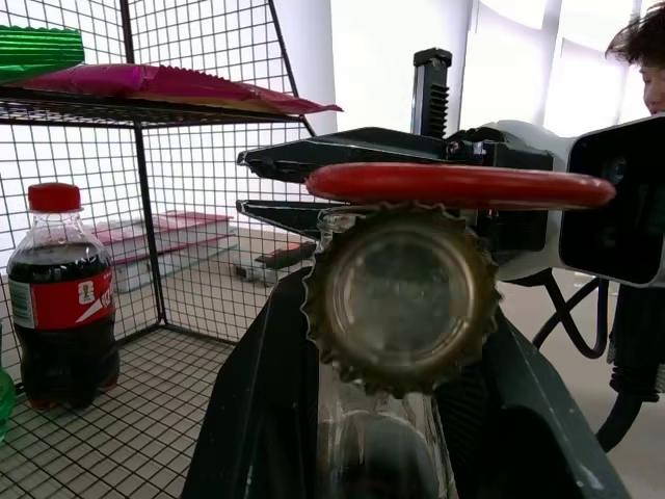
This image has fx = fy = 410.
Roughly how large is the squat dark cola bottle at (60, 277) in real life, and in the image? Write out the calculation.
Actual size ~ 15.6 cm
Edge pixels: (51, 183), (73, 406)
Size in pixels = sqrt((73 - 51)**2 + (406 - 183)**2) = 224 px
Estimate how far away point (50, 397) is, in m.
0.28
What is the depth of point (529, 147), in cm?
13.8
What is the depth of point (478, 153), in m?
0.13
